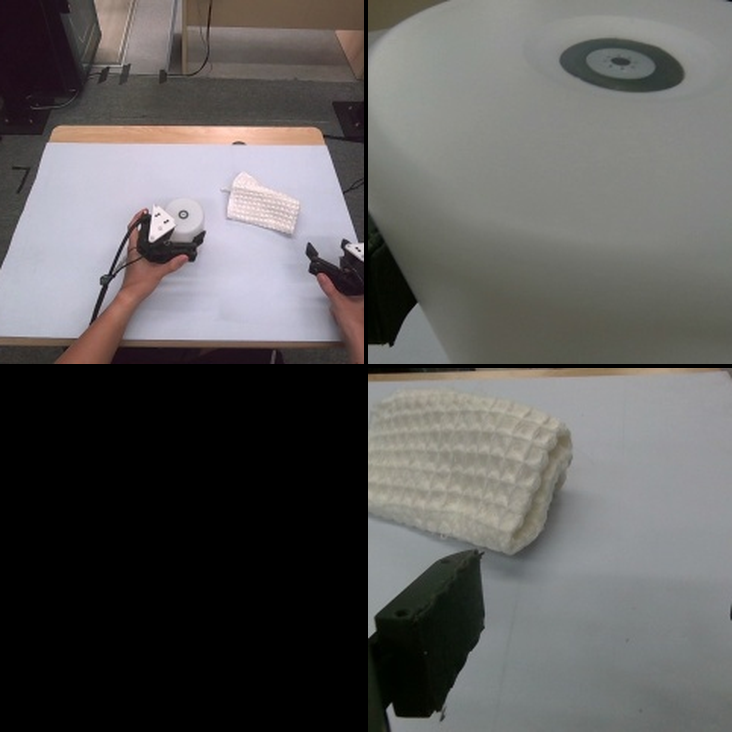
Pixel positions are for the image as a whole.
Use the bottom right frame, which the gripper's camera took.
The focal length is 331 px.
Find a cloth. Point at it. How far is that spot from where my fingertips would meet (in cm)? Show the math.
Where the fingertips would meet: at (607, 568), depth ≈ 11.2 cm
Cloth: at (458, 465), depth ≈ 18.7 cm
Forward = object depth - fingertip depth = 18.7 - 11.2 = 7.5 cm
Right of the fingertips ≈ -7.9 cm
Down from the fingertips ≈ -5.4 cm
Straight-line distance = √(forward² + right² + down²) = √(7.5² + (-7.9)² + (-5.4)²) = 12.2 cm
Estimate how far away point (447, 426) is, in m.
0.19
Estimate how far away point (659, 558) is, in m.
0.17
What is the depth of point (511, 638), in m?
0.15
